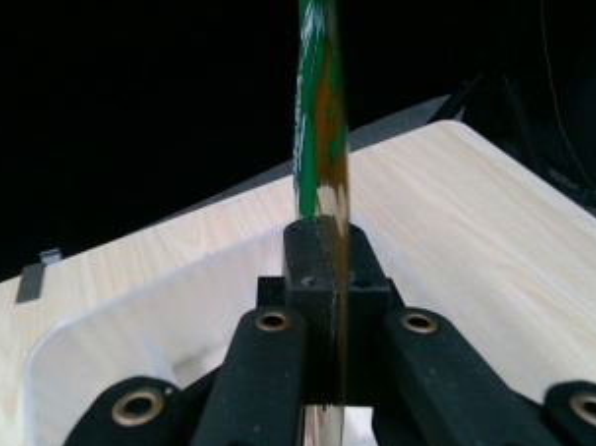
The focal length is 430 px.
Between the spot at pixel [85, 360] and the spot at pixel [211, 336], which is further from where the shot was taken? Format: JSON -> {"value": "spot at pixel [211, 336]"}
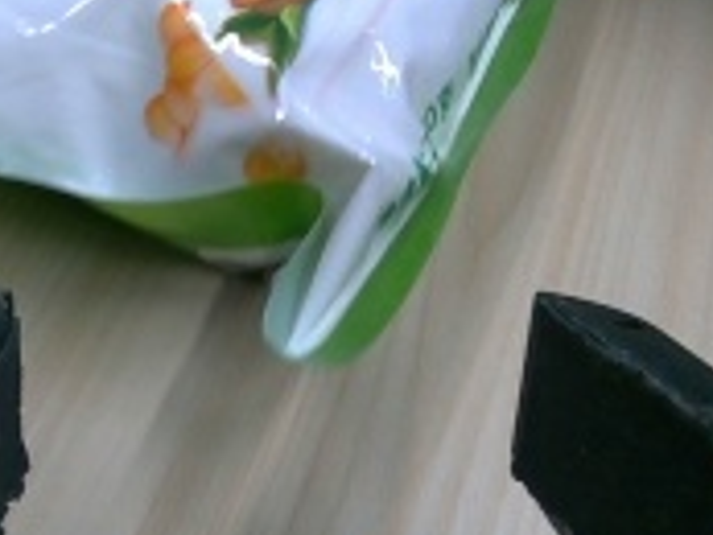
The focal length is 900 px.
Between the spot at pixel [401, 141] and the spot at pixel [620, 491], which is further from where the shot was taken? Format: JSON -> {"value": "spot at pixel [401, 141]"}
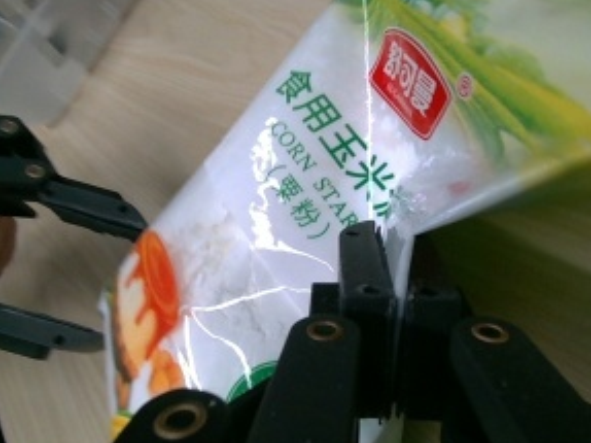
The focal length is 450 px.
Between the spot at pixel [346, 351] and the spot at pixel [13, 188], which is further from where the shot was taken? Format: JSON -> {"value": "spot at pixel [13, 188]"}
